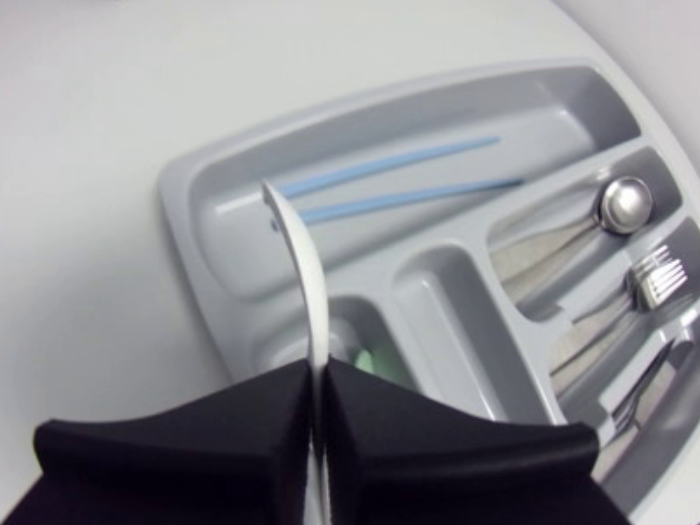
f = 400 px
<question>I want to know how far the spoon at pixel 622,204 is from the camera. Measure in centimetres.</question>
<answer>Close to 26.1 cm.</answer>
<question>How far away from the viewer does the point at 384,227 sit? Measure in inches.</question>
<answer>Maybe 8.8 in.</answer>
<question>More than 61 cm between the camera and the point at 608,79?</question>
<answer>no</answer>
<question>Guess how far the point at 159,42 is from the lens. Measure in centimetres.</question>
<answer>I'd say 24.2 cm.</answer>
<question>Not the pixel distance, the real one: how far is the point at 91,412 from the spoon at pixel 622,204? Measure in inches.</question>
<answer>Straight line: 14.9 in.</answer>
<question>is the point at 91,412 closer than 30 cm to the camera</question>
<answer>yes</answer>
